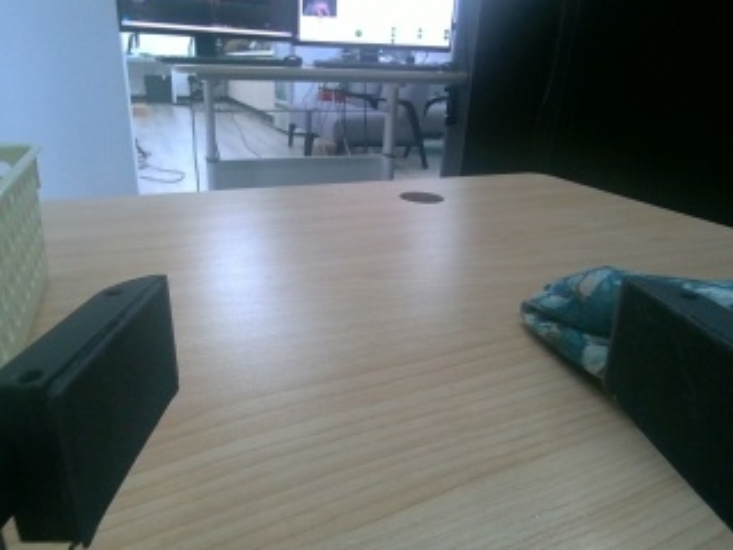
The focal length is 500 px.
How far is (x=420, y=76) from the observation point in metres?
1.884

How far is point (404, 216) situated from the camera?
0.480 metres

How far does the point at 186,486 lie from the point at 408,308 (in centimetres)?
16.8

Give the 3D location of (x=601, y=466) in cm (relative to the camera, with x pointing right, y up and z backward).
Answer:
(8.7, -7.1, -18.8)

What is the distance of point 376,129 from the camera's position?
2.858 metres

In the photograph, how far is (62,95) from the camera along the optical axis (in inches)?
52.42

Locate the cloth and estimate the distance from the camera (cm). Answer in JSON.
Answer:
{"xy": [596, 305], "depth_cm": 24.4}

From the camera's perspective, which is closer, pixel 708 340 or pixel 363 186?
pixel 708 340

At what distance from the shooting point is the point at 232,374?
0.746 feet

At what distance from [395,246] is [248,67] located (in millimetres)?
1636

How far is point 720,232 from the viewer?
47.7 cm

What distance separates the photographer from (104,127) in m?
1.431

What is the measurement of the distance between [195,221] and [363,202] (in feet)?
0.565

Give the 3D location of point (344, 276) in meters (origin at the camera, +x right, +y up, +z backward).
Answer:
(-0.015, -0.001, -0.340)

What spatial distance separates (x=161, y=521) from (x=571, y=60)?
1.100 meters

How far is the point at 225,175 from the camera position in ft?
6.179

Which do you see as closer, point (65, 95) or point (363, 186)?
point (363, 186)
